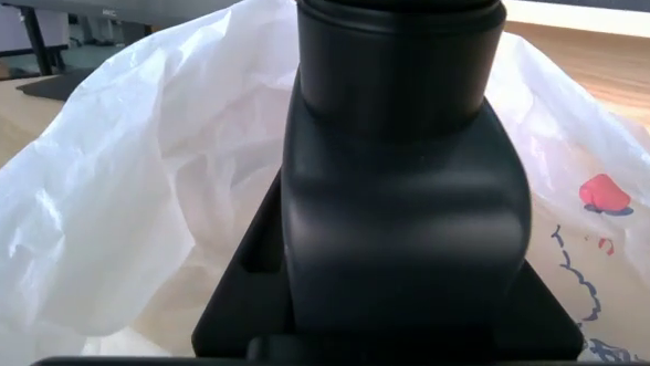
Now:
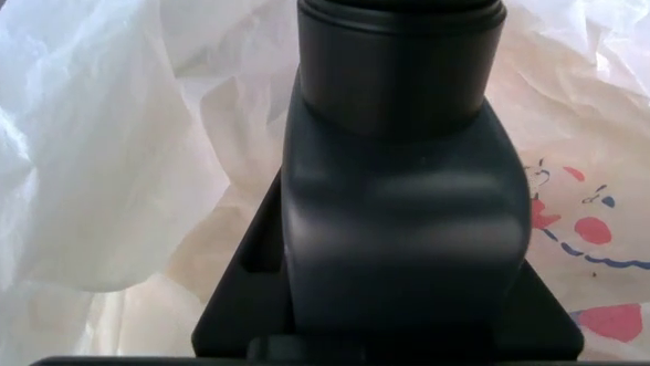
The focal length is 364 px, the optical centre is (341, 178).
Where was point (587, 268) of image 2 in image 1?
hidden
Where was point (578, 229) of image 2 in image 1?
hidden
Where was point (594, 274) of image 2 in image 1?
hidden
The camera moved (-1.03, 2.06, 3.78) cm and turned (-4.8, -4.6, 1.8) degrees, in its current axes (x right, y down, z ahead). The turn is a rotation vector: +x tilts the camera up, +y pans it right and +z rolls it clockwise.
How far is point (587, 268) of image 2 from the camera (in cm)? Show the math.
In image 1: hidden, so can't triangulate
Depth ≈ 18.1 cm
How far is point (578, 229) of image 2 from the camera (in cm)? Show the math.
In image 1: hidden, so can't triangulate
Depth ≈ 19.9 cm
